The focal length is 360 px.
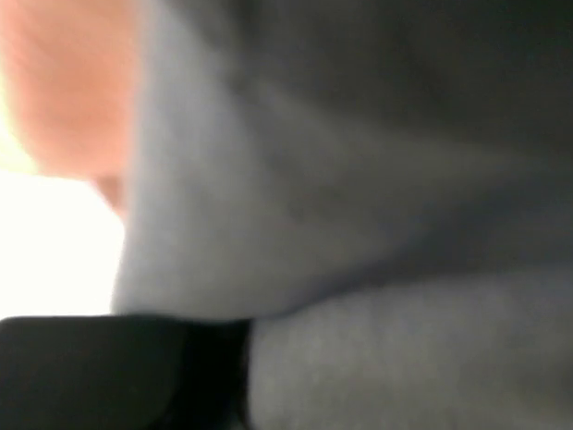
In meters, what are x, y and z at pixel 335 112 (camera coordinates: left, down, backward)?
(-0.002, -0.005, -0.017)

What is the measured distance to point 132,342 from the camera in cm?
3.2

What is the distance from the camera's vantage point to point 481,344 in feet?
0.058

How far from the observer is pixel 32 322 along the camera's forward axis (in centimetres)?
3.4

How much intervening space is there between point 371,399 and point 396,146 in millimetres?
21

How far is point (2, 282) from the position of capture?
0.503 ft

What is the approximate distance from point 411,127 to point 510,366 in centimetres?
1.2

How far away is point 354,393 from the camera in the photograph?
0.094ft

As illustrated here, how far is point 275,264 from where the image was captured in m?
0.022

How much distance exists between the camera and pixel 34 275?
157mm

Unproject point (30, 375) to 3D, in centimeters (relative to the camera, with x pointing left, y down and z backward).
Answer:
(2.2, 1.4, -3.0)

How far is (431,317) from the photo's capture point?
0.061ft

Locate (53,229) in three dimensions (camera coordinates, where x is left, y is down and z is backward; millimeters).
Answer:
(104, 7, -161)

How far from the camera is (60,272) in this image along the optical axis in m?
0.160

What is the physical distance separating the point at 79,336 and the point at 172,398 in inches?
0.40

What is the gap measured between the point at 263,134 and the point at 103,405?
0.026 m
